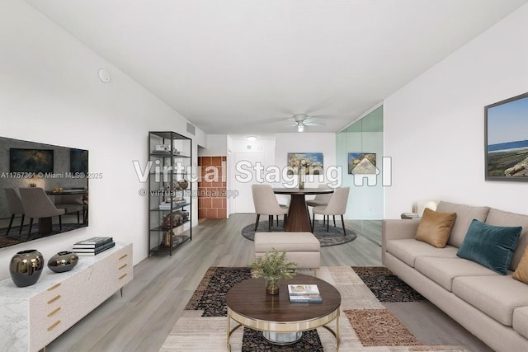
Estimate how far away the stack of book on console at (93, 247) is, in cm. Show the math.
Edge pixels: (72, 251), (114, 241)
True size ≈ 39.1 cm
Apparent size = √((114 - 72)² + (251 - 241)²) = 43 px
Focal length ≈ 270 px
Distance from the camera = focal length · true size / apparent size = 270 · 39.1 / 43 = 245.5 cm
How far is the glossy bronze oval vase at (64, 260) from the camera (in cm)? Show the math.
Edge pixels: (47, 265), (78, 258)
True size ≈ 24.8 cm
Apparent size = √((78 - 47)² + (265 - 258)²) = 32 px
Distance from the camera = focal length · true size / apparent size = 270 · 24.8 / 32 = 209.2 cm
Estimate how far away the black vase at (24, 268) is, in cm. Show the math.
Edge pixels: (26, 249), (26, 287)
True size ≈ 24.4 cm
Apparent size = 287 - 249 = 38 px
Distance from the camera = focal length · true size / apparent size = 270 · 24.4 / 38 = 173.4 cm
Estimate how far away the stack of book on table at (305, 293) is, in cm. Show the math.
Edge pixels: (288, 293), (320, 293)
True size ≈ 22.7 cm
Apparent size = 320 - 288 = 32 px
Distance from the camera = focal length · true size / apparent size = 270 · 22.7 / 32 = 191.5 cm
